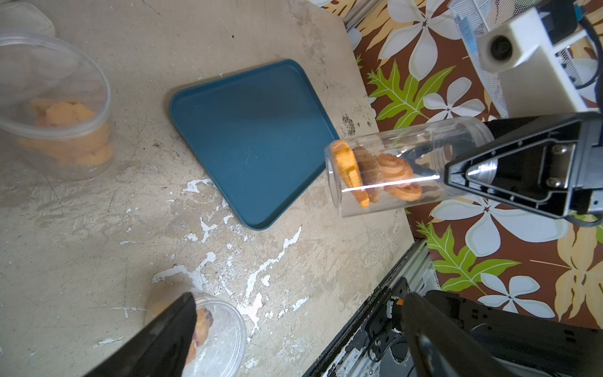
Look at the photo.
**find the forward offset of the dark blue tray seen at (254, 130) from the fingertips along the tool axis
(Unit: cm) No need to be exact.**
around 30 cm

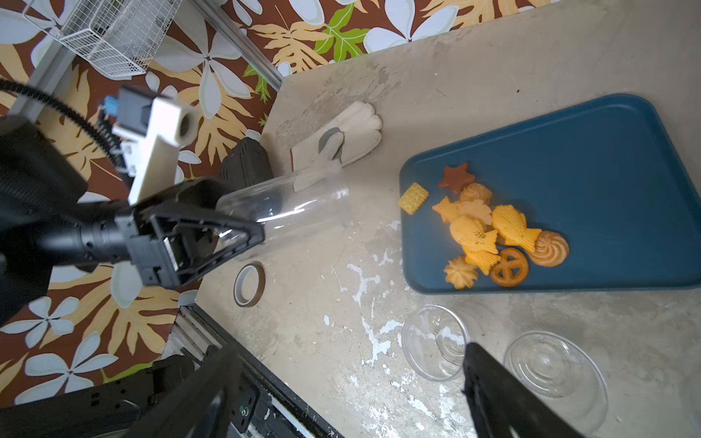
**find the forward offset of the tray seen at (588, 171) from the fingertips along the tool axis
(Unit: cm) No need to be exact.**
around 24 cm

